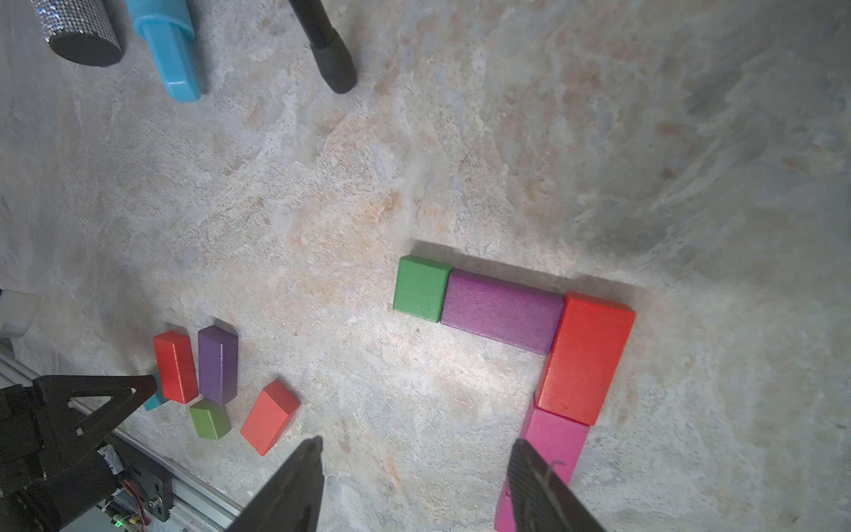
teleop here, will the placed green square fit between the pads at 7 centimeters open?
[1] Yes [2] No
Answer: 1
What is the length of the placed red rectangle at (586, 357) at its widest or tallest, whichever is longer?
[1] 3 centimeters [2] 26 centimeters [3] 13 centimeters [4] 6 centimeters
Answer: 4
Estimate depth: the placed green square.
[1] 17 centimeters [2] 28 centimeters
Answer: 1
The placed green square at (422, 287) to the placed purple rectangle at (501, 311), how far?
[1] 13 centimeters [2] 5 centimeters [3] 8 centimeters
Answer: 2
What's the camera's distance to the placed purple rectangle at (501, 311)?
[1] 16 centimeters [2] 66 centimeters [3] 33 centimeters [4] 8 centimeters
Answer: 1
